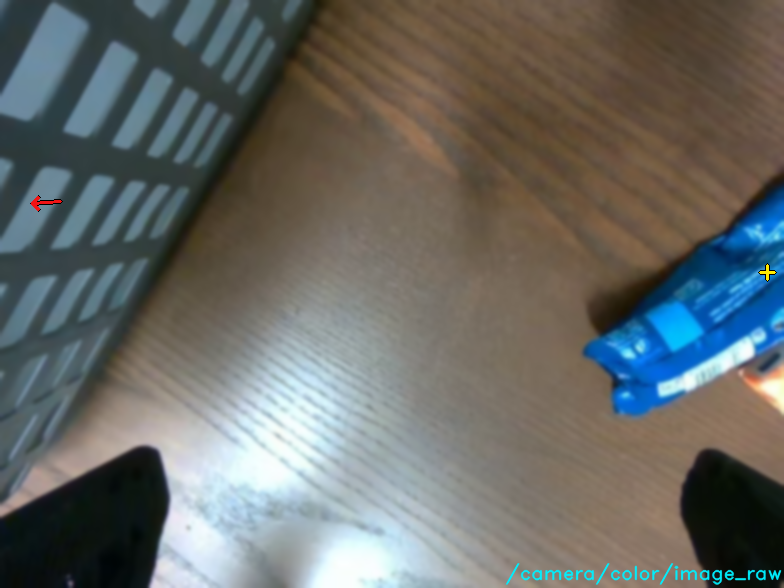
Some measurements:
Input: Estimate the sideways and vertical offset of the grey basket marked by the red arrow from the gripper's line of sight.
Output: Jog 4.0 in left and 1.2 in up.
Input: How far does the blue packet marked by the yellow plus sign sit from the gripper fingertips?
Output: About 9.2 in straight-line.
